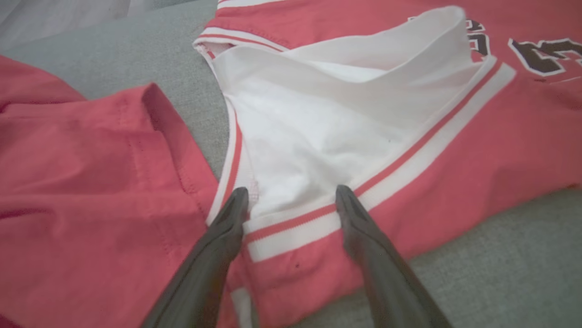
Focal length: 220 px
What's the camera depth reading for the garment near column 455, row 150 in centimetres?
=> 10.3 cm
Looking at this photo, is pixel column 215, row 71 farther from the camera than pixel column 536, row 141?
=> Yes
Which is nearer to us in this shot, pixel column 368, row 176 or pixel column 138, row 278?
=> Pixel column 138, row 278
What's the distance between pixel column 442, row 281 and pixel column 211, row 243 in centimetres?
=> 9.6 cm
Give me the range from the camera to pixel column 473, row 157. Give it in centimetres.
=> 10.0 cm
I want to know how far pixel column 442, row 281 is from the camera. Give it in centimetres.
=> 9.3 cm
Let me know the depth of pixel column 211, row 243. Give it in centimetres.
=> 7.4 cm
